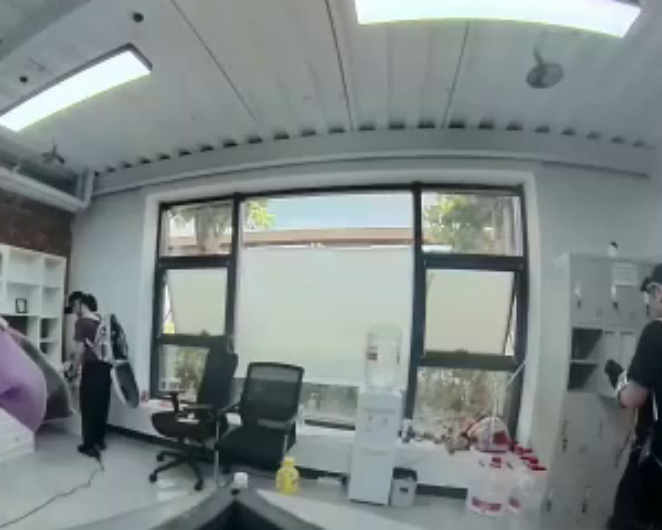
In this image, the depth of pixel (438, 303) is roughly 2.9 meters.
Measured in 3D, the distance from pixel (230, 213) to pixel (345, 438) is 2.4 meters.
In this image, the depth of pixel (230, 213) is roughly 3.4 meters.
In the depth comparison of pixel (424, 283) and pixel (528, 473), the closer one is pixel (528, 473).
